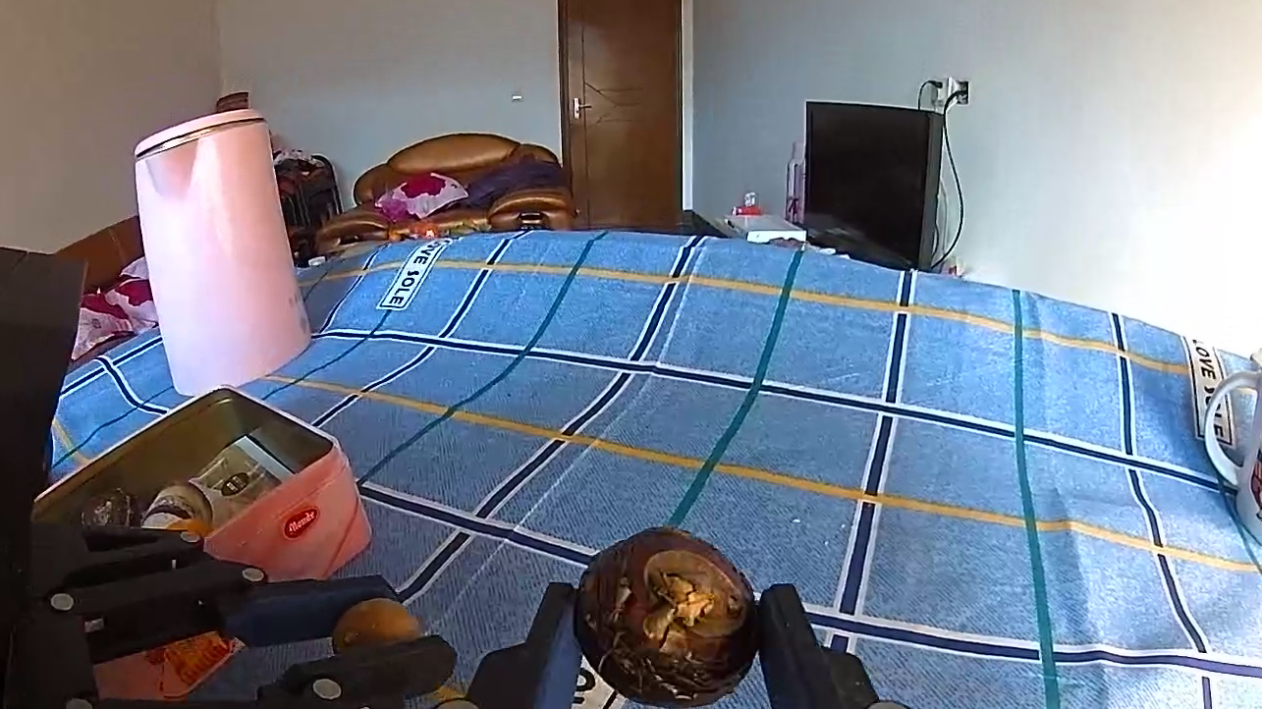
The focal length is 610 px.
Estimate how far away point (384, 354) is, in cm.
41.2
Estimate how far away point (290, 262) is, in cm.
41.5
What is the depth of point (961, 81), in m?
1.290
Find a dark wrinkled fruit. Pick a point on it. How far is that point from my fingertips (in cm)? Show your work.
Where the fingertips would meet: at (671, 611), depth ≈ 12.9 cm
Dark wrinkled fruit: at (667, 617), depth ≈ 10.3 cm
Forward = object depth - fingertip depth = 10.3 - 12.9 = -2.6 cm
Right of the fingertips ≈ -0.1 cm
Down from the fingertips ≈ -0.6 cm
Total distance = √(forward² + right² + down²) = √((-2.6)² + (-0.1)² + (-0.6)²) = 2.7 cm
